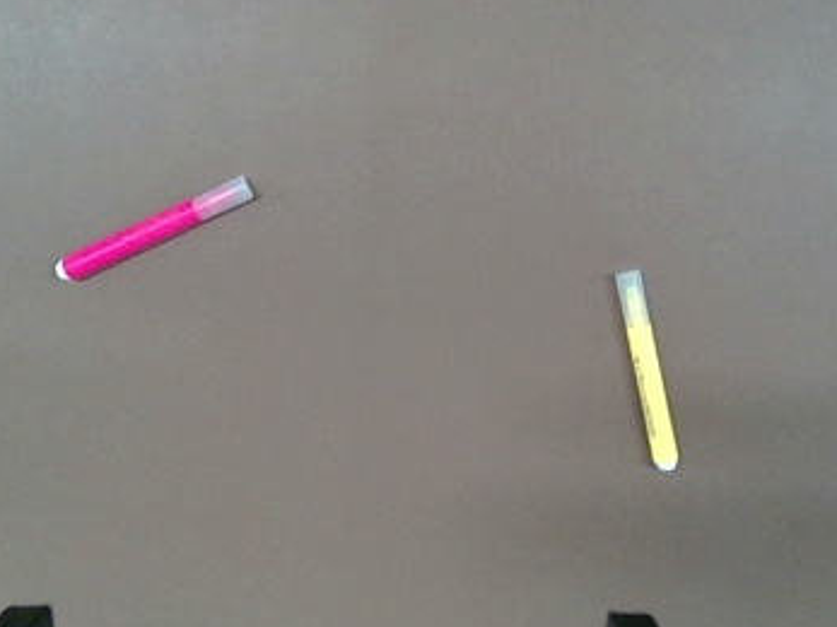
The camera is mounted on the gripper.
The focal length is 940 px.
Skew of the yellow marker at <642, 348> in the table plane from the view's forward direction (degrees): 10
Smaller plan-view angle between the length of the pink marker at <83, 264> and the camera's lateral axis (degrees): 24
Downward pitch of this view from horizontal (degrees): 80
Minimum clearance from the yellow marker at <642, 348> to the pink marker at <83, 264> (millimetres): 232
